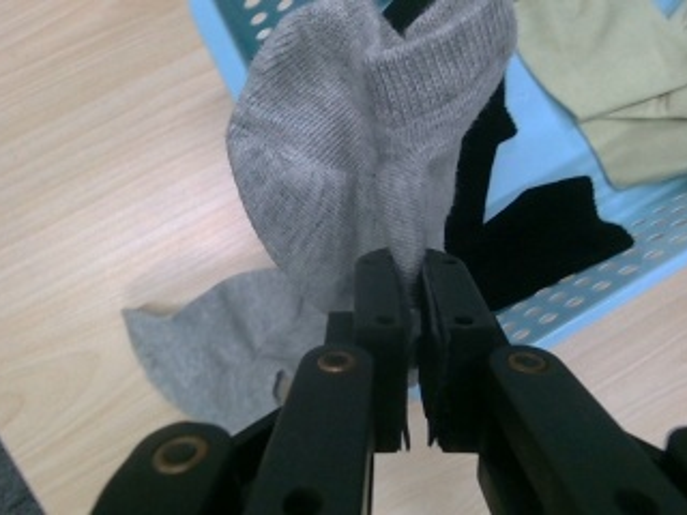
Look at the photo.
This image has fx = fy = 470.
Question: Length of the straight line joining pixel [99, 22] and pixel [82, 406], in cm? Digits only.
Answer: 22.0

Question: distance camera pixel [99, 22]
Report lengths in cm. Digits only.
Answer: 26.5

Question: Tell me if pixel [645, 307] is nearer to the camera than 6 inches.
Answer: no

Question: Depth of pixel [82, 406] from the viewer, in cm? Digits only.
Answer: 27.5

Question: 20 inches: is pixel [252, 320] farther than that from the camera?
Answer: no

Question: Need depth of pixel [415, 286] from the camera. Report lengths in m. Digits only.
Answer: 0.108

